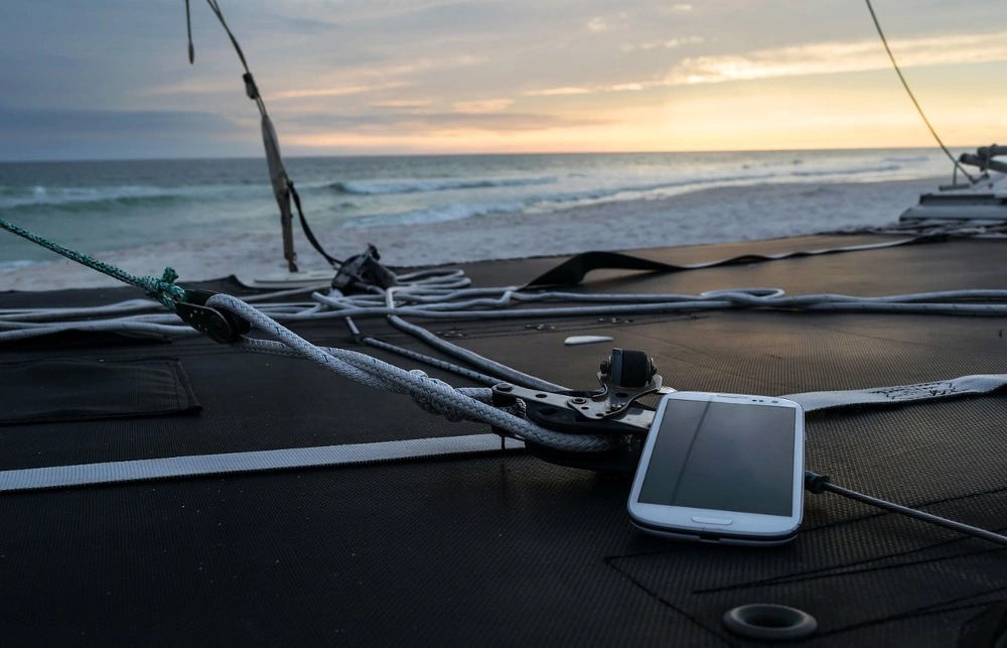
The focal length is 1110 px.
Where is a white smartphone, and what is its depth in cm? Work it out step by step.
Location: (722, 469)
Edge pixels: (633, 485), (803, 455)
Span in pixels = sqrt((803 - 633)**2 + (485 - 455)**2) = 173 px
Physical span ~ 7.6 cm
Depth = focal length * physical span / span in pixels = 1110 * 7.6 / 173 = 48.8 cm
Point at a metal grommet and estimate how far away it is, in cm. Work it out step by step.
Location: (769, 622)
Edge pixels: (724, 618), (817, 626)
Span in pixels = sqrt((817 - 724)**2 + (626 - 618)**2) = 93 px
Physical span ~ 3.5 cm
Depth = focal length * physical span / span in pixels = 1110 * 3.5 / 93 = 41.8 cm
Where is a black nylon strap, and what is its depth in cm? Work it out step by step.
Location: (637, 263)
Edge pixels: (526, 284), (943, 239)
Span in pixels = sqrt((943 - 526)**2 + (284 - 239)**2) = 419 px
Physical span ~ 47.0 cm
Depth = focal length * physical span / span in pixels = 1110 * 47.0 / 419 = 124.5 cm
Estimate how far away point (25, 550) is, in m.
0.493
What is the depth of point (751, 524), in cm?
46.9
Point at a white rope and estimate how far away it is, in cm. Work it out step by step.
Location: (400, 379)
Edge pixels: (206, 303), (608, 448)
Span in pixels = sqrt((608 - 206)**2 + (448 - 303)**2) = 427 px
Physical span ~ 21.7 cm
Depth = focal length * physical span / span in pixels = 1110 * 21.7 / 427 = 56.4 cm
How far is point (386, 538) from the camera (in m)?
0.502
